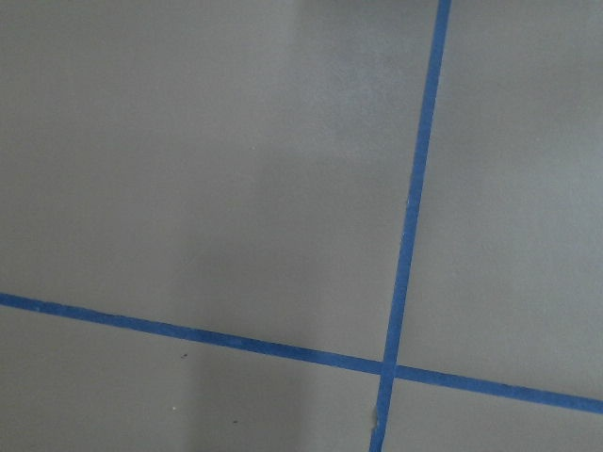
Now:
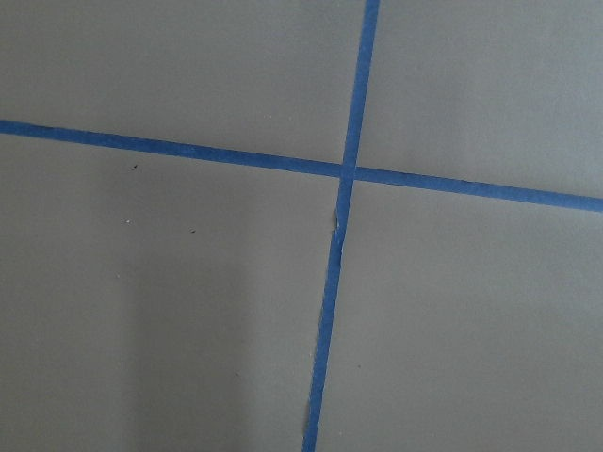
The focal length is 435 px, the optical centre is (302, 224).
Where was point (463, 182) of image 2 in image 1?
[503, 385]
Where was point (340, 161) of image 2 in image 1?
[381, 358]
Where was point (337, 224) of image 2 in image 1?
[377, 422]
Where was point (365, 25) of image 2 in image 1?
[404, 233]
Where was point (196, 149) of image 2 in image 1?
[243, 340]
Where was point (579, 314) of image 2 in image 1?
out of view
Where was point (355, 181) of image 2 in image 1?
[396, 379]
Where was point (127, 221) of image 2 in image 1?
[173, 408]
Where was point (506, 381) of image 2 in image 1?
out of view
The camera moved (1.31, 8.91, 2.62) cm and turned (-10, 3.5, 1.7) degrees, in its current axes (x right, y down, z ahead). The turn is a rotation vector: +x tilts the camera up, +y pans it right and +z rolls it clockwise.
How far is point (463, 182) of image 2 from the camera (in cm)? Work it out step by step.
Same point in image 1: (503, 385)
Lens distortion: small
Without the rotation = (503, 385) rotated by (10, -3.5, -1.7) degrees = (467, 295)
Parallax in y = 295 − 182 = 113 px
Pixels from centre = 295 − 224 = 71 px
Depth = (focal length × move down − pixels from centre × move ahead) ÷ parallax = (435 × 8.91 − 71 × 2.62) ÷ 113 = (3875.85 − 186.02) ÷ 113 = 3689.83 ÷ 113 = 32.7 cm
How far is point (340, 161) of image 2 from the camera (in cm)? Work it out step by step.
Same point in image 1: (381, 358)
Lens distortion: small
Without the rotation = (381, 358) rotated by (10, -3.5, -1.7) degrees = (354, 276)
Parallax in y = 276 − 161 = 115 px
Pixels from centre = 276 − 224 = 52 px
Depth = (focal length × move down − pixels from centre × move ahead) ÷ parallax = (435 × 8.91 − 52 × 2.62) ÷ 115 = (3875.85 − 136.24) ÷ 115 = 3739.61 ÷ 115 = 32.5 cm
